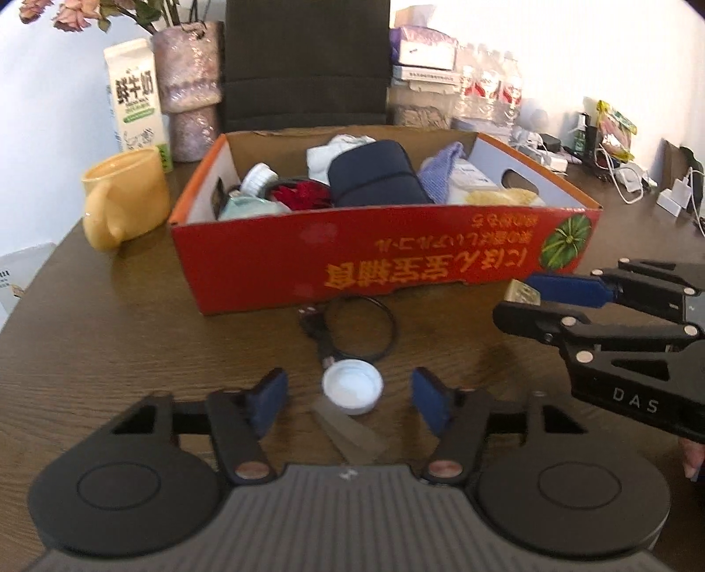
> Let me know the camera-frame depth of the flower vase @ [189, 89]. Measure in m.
0.389 m
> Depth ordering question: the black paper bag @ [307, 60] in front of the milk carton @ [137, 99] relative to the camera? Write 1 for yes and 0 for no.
0
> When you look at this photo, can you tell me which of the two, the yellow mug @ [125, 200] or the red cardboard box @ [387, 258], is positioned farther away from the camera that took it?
the yellow mug
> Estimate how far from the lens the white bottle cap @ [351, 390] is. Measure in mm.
160 mm
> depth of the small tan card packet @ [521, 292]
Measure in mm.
181 mm
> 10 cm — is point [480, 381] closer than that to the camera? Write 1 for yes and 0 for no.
0
